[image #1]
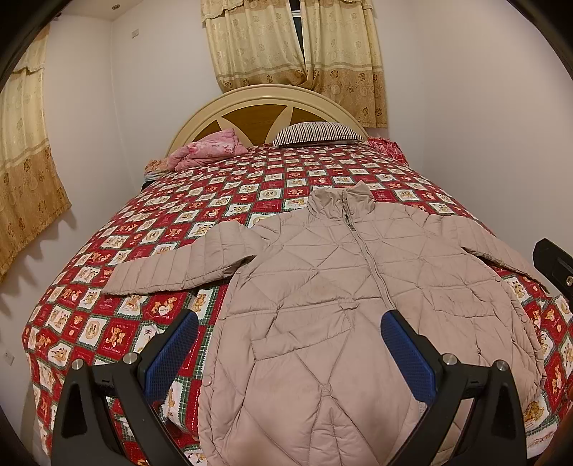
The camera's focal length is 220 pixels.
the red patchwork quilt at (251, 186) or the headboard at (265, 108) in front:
red patchwork quilt
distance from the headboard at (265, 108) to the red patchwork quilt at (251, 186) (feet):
3.7
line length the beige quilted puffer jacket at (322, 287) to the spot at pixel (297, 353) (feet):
0.4
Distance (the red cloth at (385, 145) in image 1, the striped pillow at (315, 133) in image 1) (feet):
1.9
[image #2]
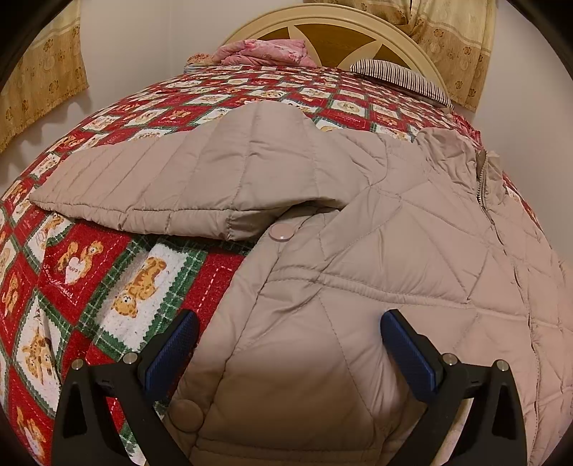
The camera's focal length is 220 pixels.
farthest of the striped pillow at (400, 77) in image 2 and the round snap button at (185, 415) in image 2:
striped pillow
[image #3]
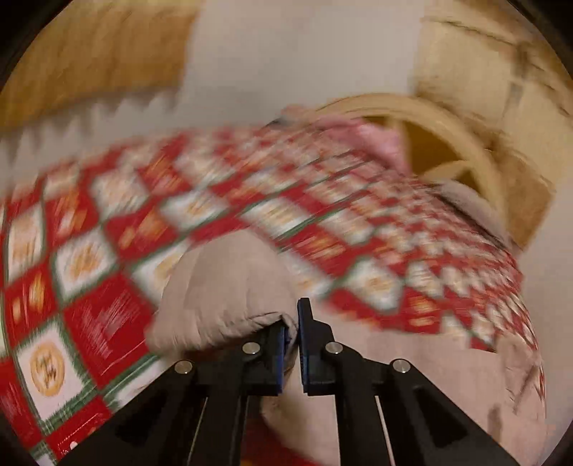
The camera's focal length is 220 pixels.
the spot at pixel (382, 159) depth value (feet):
3.4
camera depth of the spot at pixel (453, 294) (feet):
1.2
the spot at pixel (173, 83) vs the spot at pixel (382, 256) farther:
spot at pixel (173, 83)
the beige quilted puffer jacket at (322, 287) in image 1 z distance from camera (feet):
1.2
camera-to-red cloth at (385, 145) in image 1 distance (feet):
4.9
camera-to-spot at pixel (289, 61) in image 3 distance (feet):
4.6
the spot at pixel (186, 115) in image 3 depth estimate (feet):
4.1
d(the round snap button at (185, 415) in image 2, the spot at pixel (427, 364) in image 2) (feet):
0.3
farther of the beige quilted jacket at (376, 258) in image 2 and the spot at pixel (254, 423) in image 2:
beige quilted jacket at (376, 258) in image 2
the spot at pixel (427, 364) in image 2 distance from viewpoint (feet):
0.2
